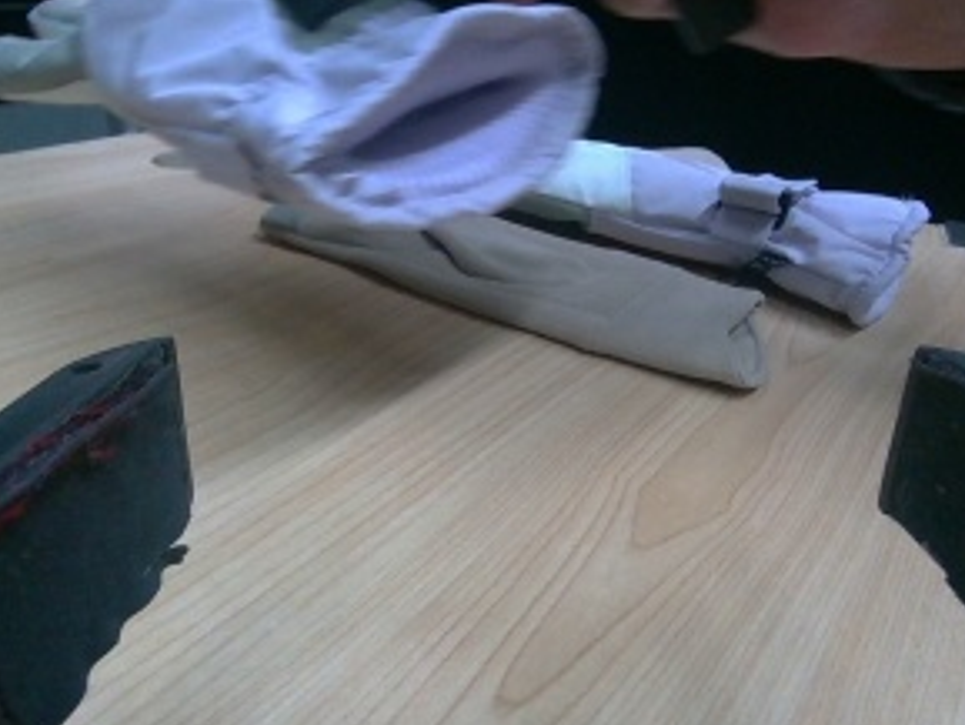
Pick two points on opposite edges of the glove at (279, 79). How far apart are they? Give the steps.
Physical size ~ 16.0 cm
Opposite edges: (86, 43), (575, 136)
Apparent size = sqrt((575 - 86)**2 + (136 - 43)**2) = 498 px
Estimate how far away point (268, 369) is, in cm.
25.2
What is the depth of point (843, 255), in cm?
30.2
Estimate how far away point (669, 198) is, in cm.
34.2
